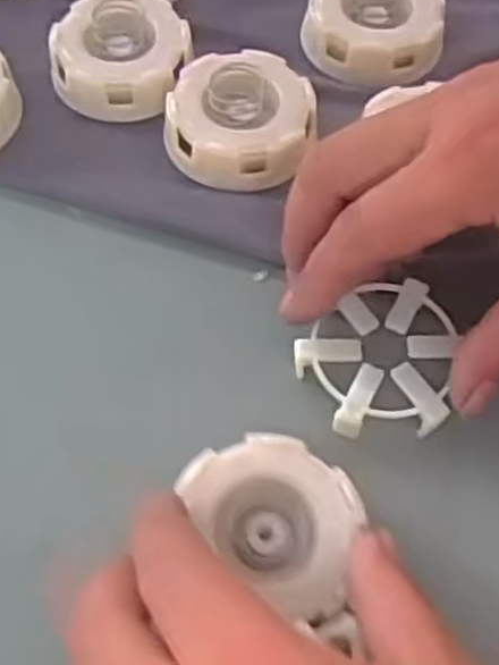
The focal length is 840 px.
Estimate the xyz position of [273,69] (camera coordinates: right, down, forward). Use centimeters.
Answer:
(1.0, -11.0, 34.8)

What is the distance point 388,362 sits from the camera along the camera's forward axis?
0.966 ft

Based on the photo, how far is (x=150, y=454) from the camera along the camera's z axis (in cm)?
29.8

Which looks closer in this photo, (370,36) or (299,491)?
(299,491)

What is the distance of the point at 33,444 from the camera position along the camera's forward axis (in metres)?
0.297

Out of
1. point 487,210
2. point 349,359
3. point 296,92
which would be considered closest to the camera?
point 487,210

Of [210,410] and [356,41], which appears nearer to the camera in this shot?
[210,410]

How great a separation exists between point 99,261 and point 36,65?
10.5 cm

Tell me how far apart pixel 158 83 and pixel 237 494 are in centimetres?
18.2

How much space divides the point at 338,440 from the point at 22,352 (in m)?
0.122

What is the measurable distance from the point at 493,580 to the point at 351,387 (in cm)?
7.8

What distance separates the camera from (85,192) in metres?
0.338

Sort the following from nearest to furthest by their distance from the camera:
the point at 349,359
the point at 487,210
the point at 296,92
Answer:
the point at 487,210, the point at 349,359, the point at 296,92

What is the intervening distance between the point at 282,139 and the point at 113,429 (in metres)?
0.132

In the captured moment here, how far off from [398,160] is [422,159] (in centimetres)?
1.7

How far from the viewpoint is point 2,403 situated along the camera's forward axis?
0.304 meters

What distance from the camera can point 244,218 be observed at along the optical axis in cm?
33.1

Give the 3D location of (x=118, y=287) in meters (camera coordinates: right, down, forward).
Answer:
(-0.051, -0.017, 0.324)

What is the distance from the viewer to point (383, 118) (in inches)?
10.75

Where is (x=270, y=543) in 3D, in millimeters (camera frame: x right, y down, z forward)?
(6, 65, 262)

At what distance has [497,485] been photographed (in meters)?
0.294

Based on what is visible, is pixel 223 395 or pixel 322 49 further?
pixel 322 49

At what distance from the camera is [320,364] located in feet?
0.960
